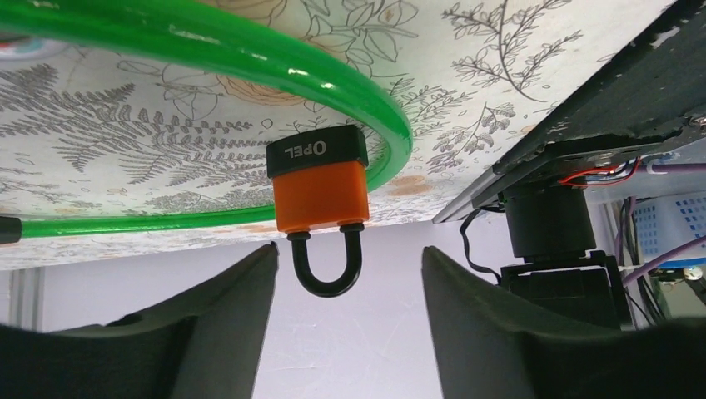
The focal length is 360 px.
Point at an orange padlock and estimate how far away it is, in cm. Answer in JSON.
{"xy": [317, 158], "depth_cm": 15.5}
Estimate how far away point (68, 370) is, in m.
0.044
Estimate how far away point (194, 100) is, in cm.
12.0
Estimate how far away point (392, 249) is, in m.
0.616
